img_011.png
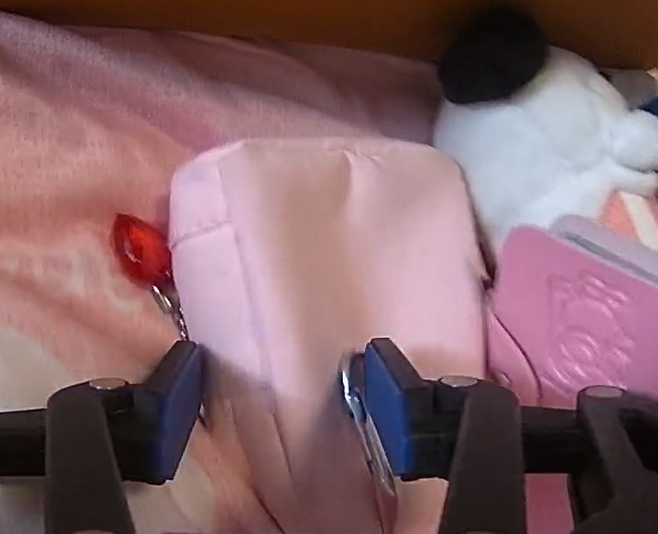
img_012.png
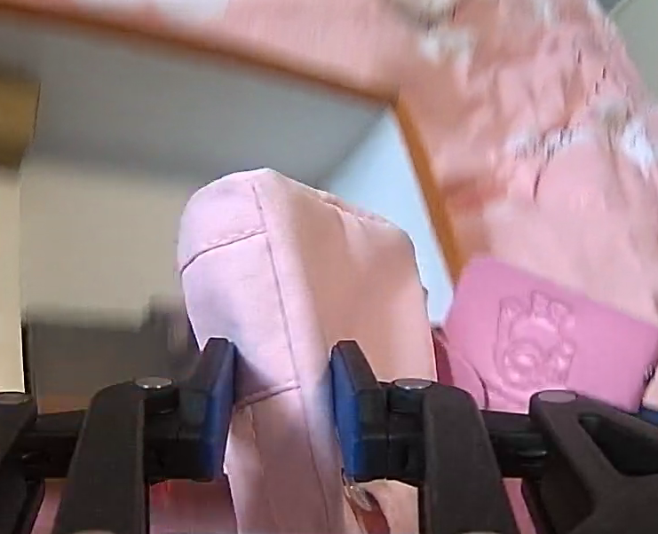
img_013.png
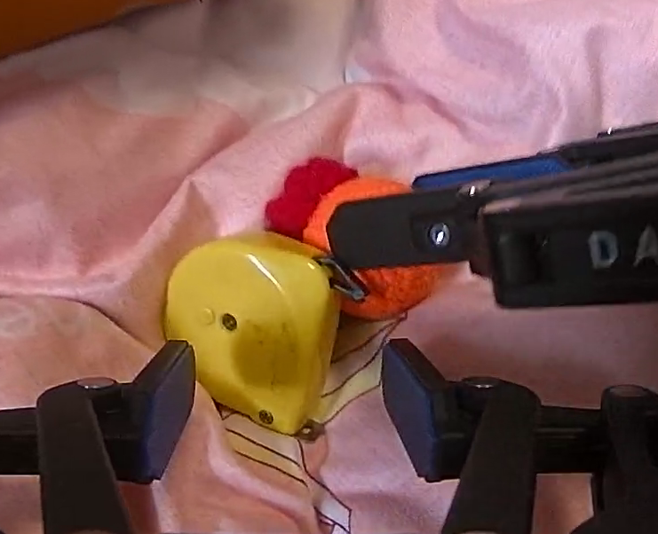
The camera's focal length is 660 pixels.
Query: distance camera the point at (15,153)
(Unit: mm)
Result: 168 millimeters
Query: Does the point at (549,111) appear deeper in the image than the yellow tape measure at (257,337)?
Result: Yes
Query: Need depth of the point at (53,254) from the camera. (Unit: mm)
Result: 172 millimeters
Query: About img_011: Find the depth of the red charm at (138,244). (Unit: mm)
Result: 163 millimeters
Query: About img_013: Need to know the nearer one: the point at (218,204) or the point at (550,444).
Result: The point at (550,444)
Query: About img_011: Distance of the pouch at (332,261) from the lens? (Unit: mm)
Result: 164 millimeters
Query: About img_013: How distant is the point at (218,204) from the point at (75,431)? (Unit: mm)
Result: 127 millimeters
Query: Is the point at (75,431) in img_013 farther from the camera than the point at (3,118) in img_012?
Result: No
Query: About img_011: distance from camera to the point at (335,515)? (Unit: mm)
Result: 150 millimeters
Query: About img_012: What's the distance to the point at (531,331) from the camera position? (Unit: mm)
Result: 213 millimeters
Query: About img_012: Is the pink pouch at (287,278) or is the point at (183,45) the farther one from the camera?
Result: The point at (183,45)
